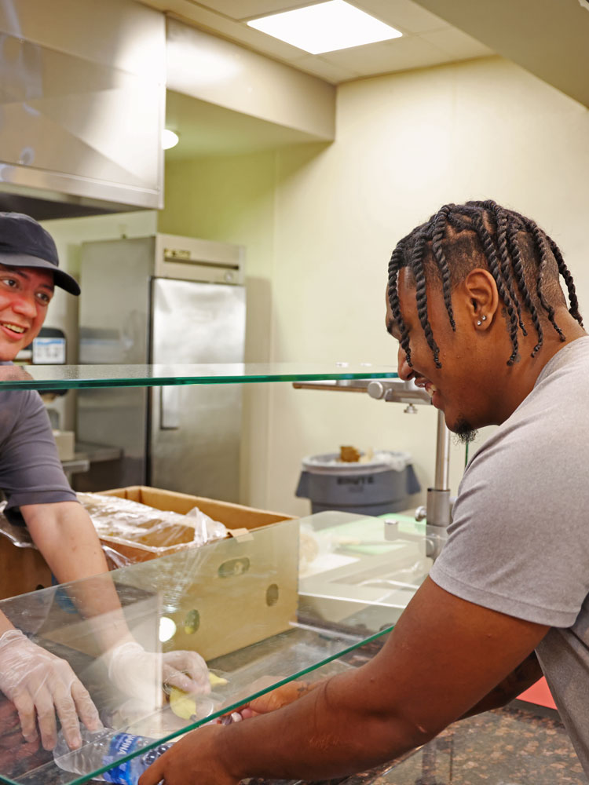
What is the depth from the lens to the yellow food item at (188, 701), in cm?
93.2
